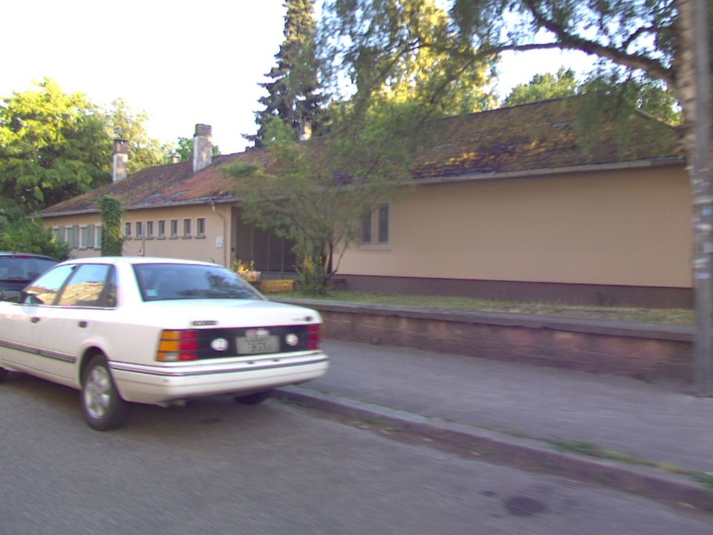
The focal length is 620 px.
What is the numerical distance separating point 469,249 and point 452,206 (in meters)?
1.42

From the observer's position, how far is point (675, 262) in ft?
44.0

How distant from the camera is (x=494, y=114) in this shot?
838 inches

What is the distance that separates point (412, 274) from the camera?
61.1ft

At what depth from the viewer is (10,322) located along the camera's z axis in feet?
21.6

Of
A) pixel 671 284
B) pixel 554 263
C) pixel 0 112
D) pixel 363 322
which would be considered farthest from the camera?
pixel 0 112

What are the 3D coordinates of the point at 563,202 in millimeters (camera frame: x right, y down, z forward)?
(5238, -1597, 15399)

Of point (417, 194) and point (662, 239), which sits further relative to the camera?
point (417, 194)

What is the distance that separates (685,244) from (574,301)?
2916 millimetres

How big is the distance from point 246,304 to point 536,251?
38.9ft

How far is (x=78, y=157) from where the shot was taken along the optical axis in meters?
44.0

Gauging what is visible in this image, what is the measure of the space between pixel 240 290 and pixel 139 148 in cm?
6688

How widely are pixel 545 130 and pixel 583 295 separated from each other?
517 cm

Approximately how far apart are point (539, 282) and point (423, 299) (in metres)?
2.99

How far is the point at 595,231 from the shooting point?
1467 centimetres

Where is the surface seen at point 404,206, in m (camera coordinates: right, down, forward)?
(1.44, -1.75, 18.28)

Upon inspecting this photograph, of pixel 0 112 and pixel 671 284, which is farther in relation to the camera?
pixel 0 112

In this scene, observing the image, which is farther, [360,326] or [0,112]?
[0,112]

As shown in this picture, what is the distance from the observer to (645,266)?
1387 cm

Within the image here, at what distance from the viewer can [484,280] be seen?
664 inches

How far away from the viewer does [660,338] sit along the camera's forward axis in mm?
6438

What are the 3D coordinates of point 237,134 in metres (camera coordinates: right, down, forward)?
(-8.21, -9.01, 43.50)

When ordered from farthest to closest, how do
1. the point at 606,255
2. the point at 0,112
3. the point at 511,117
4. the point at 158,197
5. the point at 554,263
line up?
the point at 0,112 → the point at 158,197 → the point at 511,117 → the point at 554,263 → the point at 606,255
